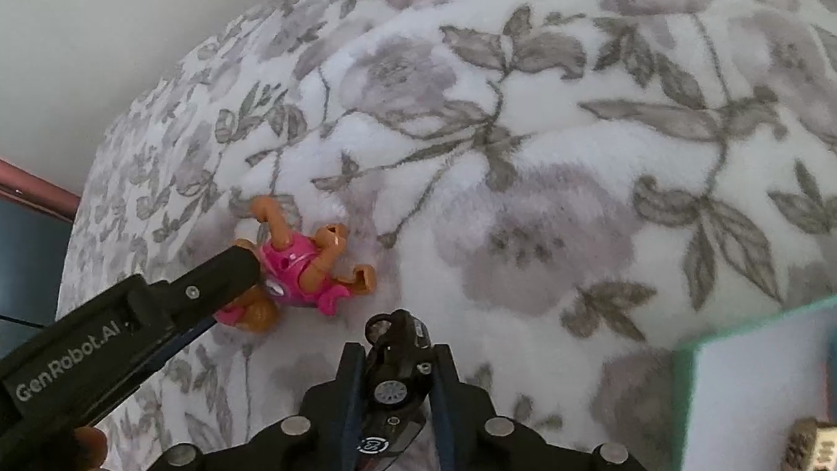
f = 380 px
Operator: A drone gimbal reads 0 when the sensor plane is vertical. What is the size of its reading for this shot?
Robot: 59 degrees
